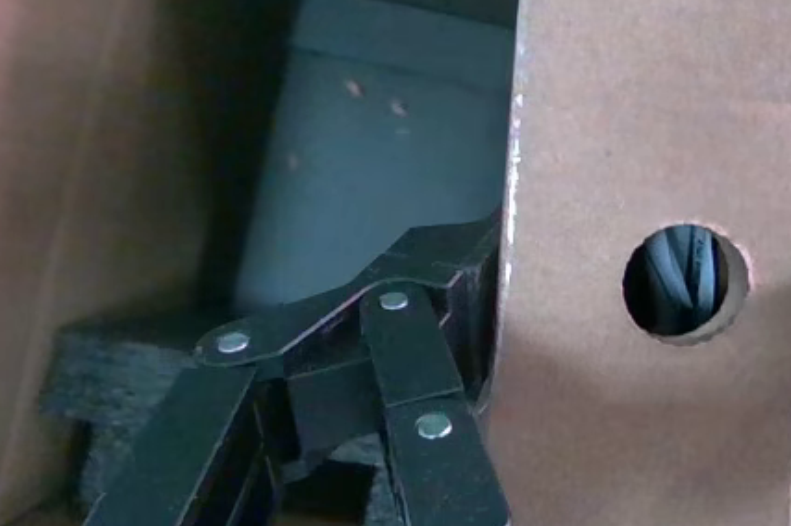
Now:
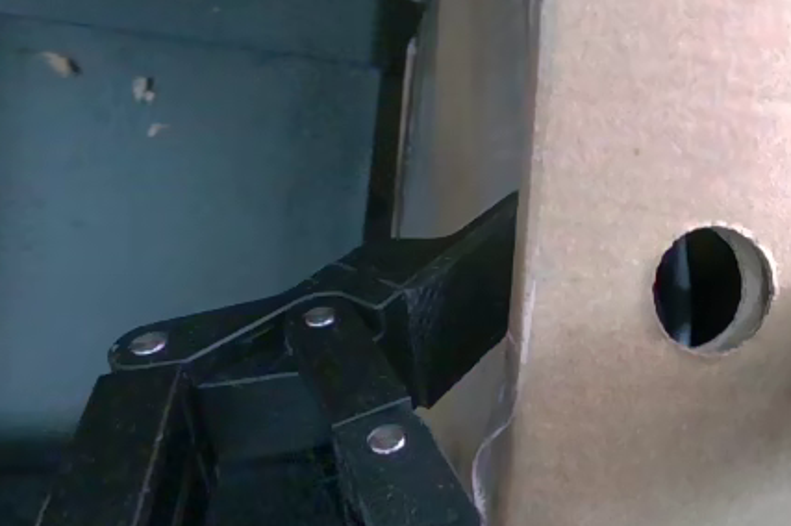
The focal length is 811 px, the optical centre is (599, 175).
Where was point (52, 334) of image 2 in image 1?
[327, 256]
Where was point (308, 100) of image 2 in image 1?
[497, 121]
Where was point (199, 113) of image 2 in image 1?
[429, 124]
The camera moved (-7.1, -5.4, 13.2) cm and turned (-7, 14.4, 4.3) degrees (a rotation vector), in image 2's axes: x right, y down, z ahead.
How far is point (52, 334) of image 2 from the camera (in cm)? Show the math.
In image 1: (327, 256)
Lens distortion: small
Corrected for the turn = (327, 256) rotated by (7, -14.4, -4.3) degrees = (81, 191)
Disparity in y = 191 − 334 = -143 px
Pixels from centre = 191 − 175 = 16 px
Depth = (focal length × move down − pixels from centre × move ahead) / disparity = (811 × (-5.4) − 16 × 13.2) / (-143) = (-4379.4 − 211.2) / (-143) = -4590.6 / (-143) = 32.1 cm
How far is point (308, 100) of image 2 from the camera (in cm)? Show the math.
In image 1: (497, 121)
Lens distortion: small
Corrected for the turn = (497, 121) rotated by (7, -14.4, -4.3) degrees = (267, 29)
Disparity in y = 29 − 100 = -71 px
Pixels from centre = 29 − 175 = -146 px
Depth = (focal length × move down − pixels from centre × move ahead) / disparity = (811 × (-5.4) − (-146) × 13.2) / (-71) = (-4379.4 − (-1927.2)) / (-71) = -2452.2 / (-71) = 34.5 cm
